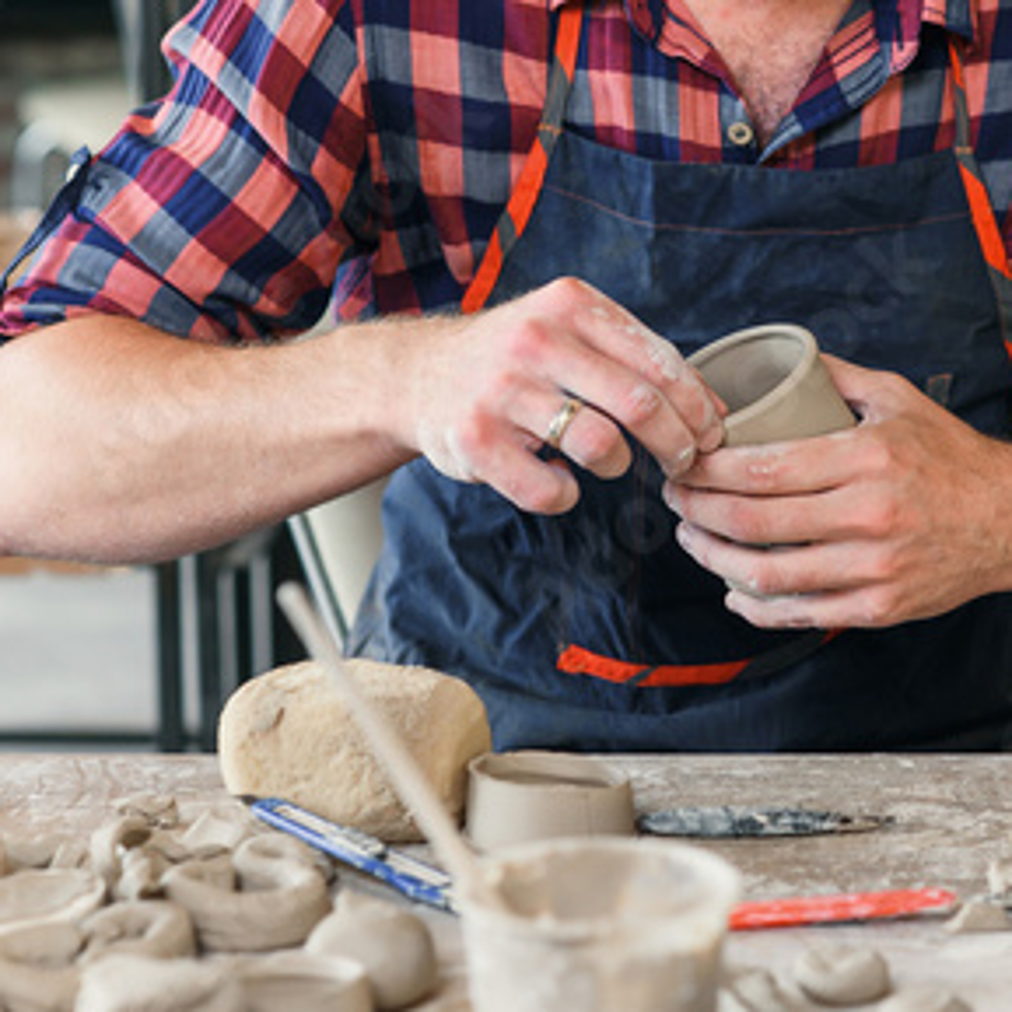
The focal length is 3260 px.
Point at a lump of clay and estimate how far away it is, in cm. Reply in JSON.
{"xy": [337, 754], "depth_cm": 148.9}
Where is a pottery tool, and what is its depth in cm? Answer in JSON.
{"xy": [379, 737], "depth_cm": 124.8}
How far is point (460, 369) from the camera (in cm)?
155.0
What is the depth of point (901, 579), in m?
1.603
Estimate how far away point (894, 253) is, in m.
1.815
